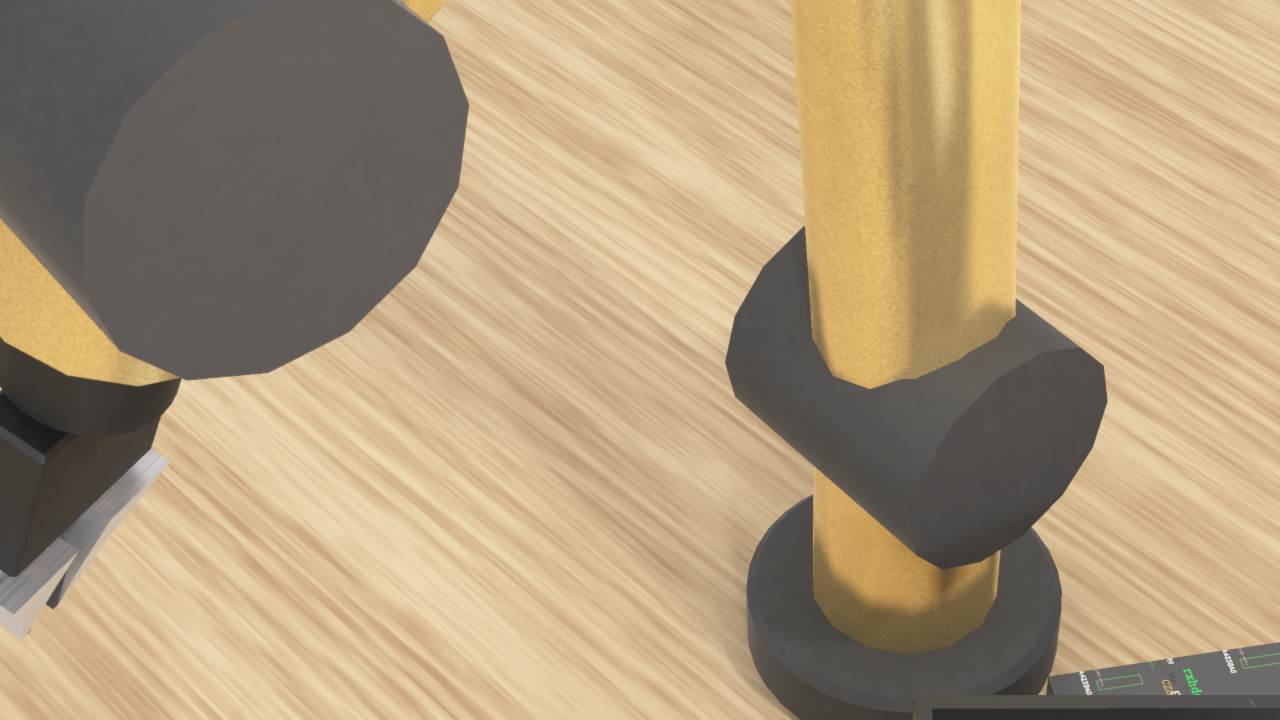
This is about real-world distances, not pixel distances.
The direct distance between pixel x=925, y=143 and pixel x=1043, y=627 works out to 29.0 cm.
Comparing pixel x=723, y=84 with pixel x=359, y=253, the object at greater depth is pixel x=723, y=84.
Along the camera's viewing axis, pixel x=1109, y=434 is 122.2 cm out.
Compared with pixel x=925, y=143, pixel x=1043, y=627 is farther from the lens by 20.7 cm.
Comparing pixel x=761, y=405 and pixel x=205, y=187, the smaller distance from the camera belongs to pixel x=205, y=187.
The estimated distance from pixel x=1109, y=434 to pixel x=723, y=84 is 33.3 cm.
